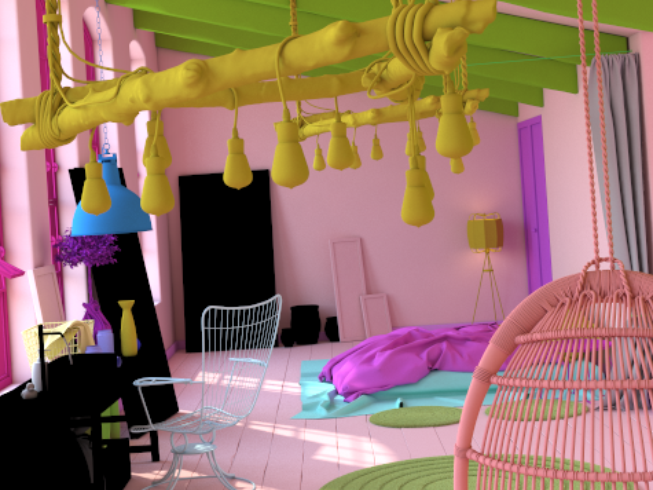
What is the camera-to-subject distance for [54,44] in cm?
413

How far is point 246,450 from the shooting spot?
9.07 m

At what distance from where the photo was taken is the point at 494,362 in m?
3.24

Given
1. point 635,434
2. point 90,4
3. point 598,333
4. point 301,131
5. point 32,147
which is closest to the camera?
point 598,333

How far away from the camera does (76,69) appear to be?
10064 millimetres

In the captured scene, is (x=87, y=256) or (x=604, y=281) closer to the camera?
(x=604, y=281)

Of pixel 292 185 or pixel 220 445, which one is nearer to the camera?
pixel 292 185

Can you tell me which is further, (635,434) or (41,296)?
(635,434)

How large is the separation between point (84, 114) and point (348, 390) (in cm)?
729

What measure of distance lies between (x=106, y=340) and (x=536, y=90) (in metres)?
6.81

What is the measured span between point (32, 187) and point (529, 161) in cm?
778

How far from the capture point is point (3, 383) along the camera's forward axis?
26.4 feet

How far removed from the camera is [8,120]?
4.17 meters

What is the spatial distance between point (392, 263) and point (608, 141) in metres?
6.23

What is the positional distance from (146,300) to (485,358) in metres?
7.75

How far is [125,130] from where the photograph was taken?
40.9 ft

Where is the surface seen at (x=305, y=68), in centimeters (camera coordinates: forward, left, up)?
(324, 6, 47)

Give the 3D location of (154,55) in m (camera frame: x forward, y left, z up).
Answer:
(15.08, 2.15, 2.36)

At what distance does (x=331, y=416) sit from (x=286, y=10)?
13.0ft

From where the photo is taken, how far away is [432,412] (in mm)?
10014

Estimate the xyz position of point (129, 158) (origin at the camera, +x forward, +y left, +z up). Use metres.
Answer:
(12.64, 2.05, 0.90)

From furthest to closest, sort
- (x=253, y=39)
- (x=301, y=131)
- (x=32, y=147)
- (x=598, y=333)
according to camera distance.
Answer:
(x=253, y=39) → (x=301, y=131) → (x=32, y=147) → (x=598, y=333)

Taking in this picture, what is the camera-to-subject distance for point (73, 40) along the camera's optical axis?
10016 mm
